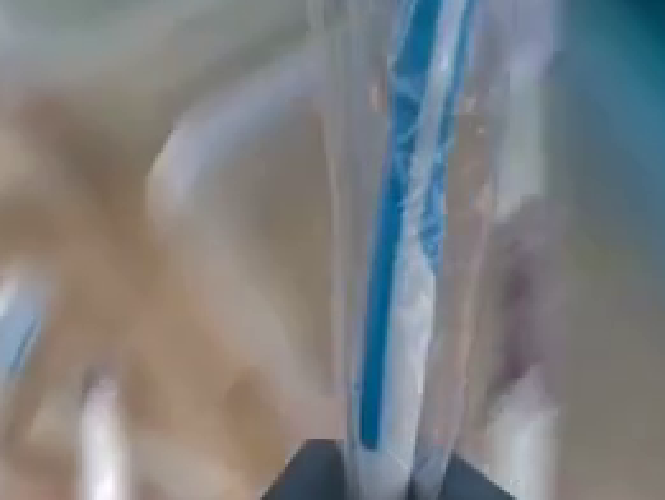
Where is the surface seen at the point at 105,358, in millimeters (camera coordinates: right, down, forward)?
(-75, 36, 269)

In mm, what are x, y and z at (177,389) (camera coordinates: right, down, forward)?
(-51, 46, 267)

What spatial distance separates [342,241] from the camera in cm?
27.9

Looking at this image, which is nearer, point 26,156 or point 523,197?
point 523,197

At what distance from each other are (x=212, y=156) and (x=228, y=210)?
20 mm

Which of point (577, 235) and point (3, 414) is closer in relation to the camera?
point (3, 414)

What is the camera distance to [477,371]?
24.1cm

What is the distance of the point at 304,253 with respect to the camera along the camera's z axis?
27.9cm

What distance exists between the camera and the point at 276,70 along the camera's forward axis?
293mm

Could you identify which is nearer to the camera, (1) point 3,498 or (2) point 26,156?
(1) point 3,498

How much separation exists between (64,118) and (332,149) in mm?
95

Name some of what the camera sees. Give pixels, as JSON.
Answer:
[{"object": "blue-handled toothbrush", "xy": [406, 202]}, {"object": "wrapped toothbrush", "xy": [386, 414]}]

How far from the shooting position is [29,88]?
29.5 centimetres

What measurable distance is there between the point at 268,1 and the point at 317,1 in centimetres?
1.8

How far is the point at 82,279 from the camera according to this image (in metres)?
0.278

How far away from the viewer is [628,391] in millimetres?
262

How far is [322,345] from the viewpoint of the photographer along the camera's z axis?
0.269 m

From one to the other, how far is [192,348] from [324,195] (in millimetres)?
68
